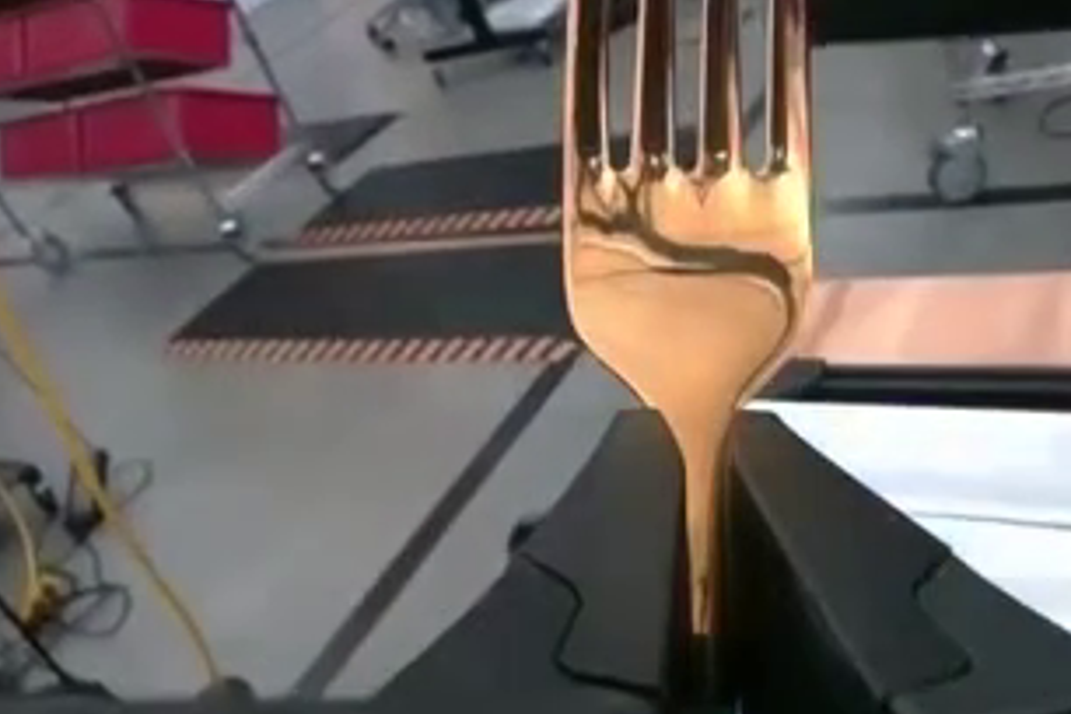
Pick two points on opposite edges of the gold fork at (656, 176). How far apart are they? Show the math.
Real size ≈ 2.4 cm
Opposite edges: (565, 176), (810, 176)
Size in pixels = 810 - 565 = 245 px
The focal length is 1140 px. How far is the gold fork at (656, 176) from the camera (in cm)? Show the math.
Depth = focal length × real size / size in pixels = 1140 × 2.4 / 245 = 11.2 cm
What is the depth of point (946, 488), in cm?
47.4
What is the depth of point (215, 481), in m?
2.48
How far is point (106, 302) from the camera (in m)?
3.66
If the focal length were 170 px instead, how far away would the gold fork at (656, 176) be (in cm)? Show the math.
Depth = focal length × real size / size in pixels = 170 × 2.4 / 245 = 1.7 cm
